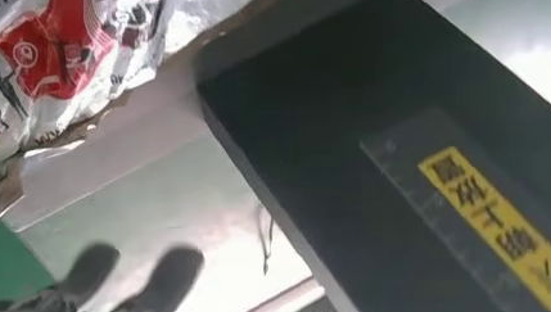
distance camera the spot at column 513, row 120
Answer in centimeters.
28.7 cm.
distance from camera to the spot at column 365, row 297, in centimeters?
24.7 cm.
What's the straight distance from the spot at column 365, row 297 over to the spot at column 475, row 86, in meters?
0.124 m.
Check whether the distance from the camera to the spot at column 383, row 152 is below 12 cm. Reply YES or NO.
NO.
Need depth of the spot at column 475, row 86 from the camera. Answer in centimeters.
30.0 cm.
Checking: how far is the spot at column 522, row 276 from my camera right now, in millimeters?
245 mm.
